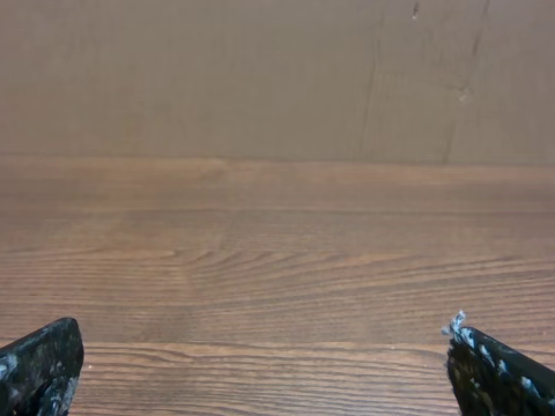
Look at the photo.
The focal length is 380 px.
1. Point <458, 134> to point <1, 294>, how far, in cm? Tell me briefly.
The real-world distance between point <458, 134> and point <1, 294> is approximately 64.1 centimetres.
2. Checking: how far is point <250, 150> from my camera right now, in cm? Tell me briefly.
Relative to the camera, point <250, 150> sits at a depth of 61.7 centimetres.
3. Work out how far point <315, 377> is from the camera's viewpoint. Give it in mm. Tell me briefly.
The camera sees point <315, 377> at a depth of 275 millimetres.
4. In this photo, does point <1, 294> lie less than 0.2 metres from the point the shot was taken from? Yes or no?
no
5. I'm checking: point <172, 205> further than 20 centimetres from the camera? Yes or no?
yes
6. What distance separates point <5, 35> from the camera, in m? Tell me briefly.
Point <5, 35> sits 0.528 metres from the camera.
